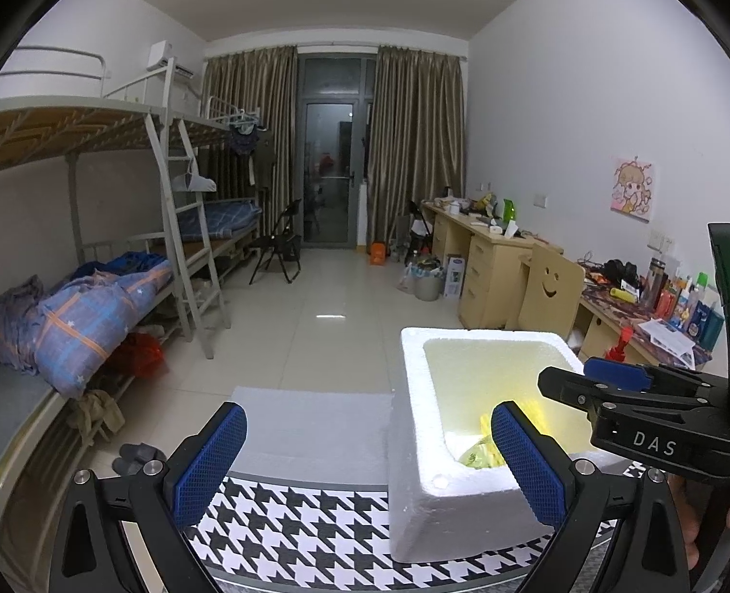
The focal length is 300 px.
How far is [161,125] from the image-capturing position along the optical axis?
3.880ft

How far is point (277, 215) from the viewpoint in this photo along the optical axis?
11.372 ft

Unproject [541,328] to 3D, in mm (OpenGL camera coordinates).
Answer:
(758, -128, -1111)

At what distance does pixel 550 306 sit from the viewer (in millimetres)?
1043

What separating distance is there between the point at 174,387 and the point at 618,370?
176.6 cm

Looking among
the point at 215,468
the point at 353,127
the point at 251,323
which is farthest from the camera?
the point at 353,127

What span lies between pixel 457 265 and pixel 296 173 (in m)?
2.290

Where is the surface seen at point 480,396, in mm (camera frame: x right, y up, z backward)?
(124, -105, -287)

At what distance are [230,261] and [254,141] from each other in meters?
1.216

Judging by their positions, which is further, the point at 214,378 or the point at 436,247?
the point at 436,247

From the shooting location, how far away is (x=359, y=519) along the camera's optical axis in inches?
9.29

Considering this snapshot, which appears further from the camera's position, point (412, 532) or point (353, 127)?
point (353, 127)

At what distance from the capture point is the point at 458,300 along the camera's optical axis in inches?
100.44

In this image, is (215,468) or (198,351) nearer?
(215,468)

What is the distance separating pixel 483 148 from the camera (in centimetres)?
280.3

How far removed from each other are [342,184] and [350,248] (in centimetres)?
85.1

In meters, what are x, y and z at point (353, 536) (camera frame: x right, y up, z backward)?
(-0.011, -0.229, -0.218)

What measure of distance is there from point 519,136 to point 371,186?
6.025ft

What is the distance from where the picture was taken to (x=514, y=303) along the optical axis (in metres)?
1.383

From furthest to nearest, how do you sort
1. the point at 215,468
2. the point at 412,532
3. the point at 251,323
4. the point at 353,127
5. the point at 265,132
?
the point at 353,127 → the point at 265,132 → the point at 251,323 → the point at 412,532 → the point at 215,468

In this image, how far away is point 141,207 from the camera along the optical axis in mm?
2148

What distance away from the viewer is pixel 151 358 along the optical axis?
127.3cm

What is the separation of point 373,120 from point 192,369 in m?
3.189
